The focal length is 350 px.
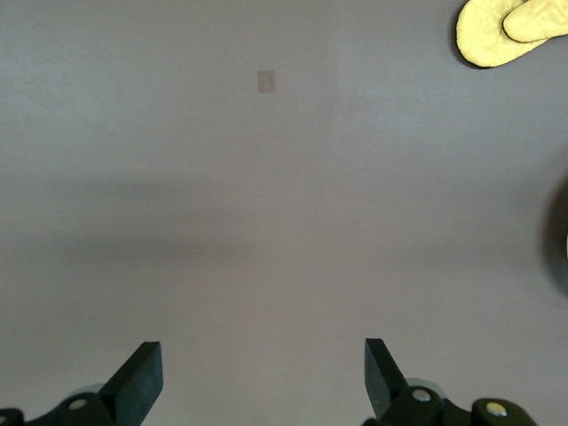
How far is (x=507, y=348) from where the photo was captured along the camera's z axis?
597mm

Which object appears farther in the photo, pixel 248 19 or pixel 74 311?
pixel 74 311

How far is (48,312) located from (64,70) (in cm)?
37.9

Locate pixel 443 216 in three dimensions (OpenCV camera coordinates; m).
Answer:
(0.245, 0.000, 0.537)

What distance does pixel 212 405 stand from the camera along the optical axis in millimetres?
610

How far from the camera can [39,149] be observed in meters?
0.50

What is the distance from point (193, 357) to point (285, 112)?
16.97 inches

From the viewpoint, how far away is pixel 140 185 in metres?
0.51

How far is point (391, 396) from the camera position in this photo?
0.11m

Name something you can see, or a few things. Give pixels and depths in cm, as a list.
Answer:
- mitt [506, 36]: 45.8 cm

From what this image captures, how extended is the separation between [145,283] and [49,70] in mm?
335

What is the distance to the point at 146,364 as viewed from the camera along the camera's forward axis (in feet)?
0.44

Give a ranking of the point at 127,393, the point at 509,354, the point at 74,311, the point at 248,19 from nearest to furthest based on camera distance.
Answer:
the point at 127,393 → the point at 248,19 → the point at 74,311 → the point at 509,354

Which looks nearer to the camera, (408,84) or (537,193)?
(408,84)

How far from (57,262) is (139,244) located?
136 millimetres

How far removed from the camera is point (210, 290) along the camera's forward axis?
55.6 centimetres

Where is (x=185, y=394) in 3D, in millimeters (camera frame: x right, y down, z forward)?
(-178, 314, 604)

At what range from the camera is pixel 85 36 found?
1.516ft
